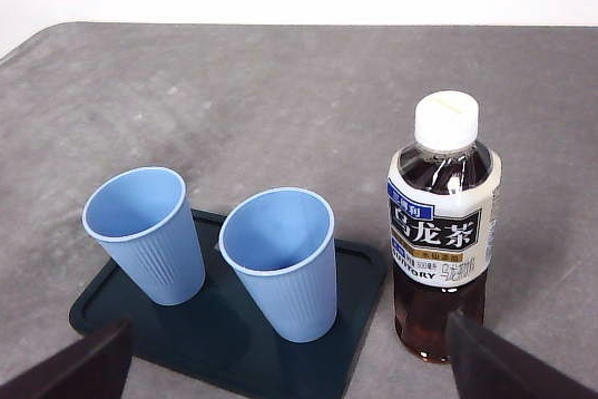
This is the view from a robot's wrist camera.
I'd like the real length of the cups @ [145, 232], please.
120 millimeters

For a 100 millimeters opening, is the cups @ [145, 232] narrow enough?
Yes

